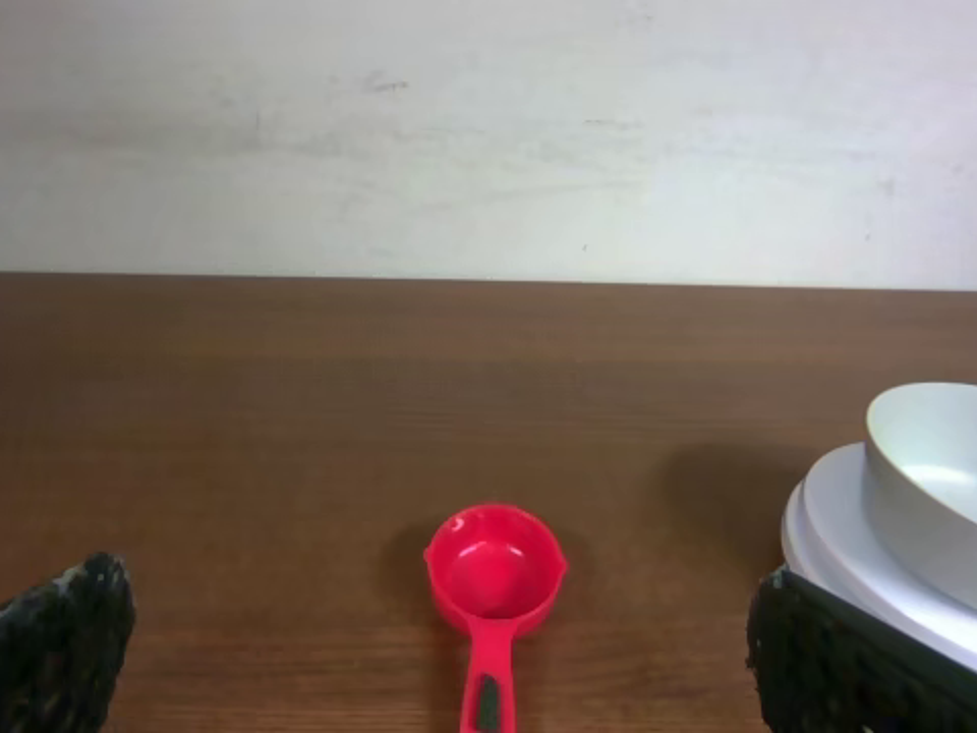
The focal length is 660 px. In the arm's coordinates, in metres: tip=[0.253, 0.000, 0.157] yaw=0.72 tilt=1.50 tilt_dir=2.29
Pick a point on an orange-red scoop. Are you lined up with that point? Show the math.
Orange-red scoop: at (493, 581)
Where the gripper would land if lowered vertically: below the image
Error right in the image ≈ 0.021 m
Error up in the image ≈ 0.144 m
Image right, in the arm's axes = (cos(yaw), sin(yaw)) = (cos(0.72), sin(0.72)) = (0.752, 0.659)
Image up, in the arm's axes = (-sin(yaw), cos(yaw)) = (-0.659, 0.752)
Move = error right × image right + error up × image up = 0.021 × (0.752, 0.659) + 0.144 × (-0.659, 0.752) = (-0.079, 0.122) m
New position = tip + move = (0.253, 0.000) + (-0.079, 0.122) = (0.174, 0.122) m
Length of the move = √((-0.079)² + 0.122²) = 0.145 m
Lined up (within 0.02 m)? 0.145 ≥ 0.02, so no
